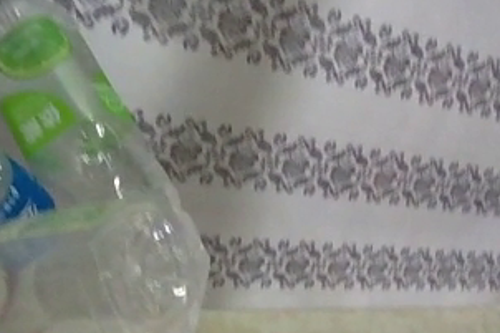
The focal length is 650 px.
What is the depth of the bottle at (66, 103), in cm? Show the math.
Actual span ≈ 6.0 cm
Opposite edges: (13, 133), (108, 81)
Span in the image = √((108 − 13)² + (133 − 81)²) = 108 px
Depth = focal length × actual span / span in the image = 650 × 6.0 / 108 = 36.1 cm
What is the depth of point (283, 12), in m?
0.572
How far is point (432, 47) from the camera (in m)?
0.663
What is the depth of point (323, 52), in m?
0.612
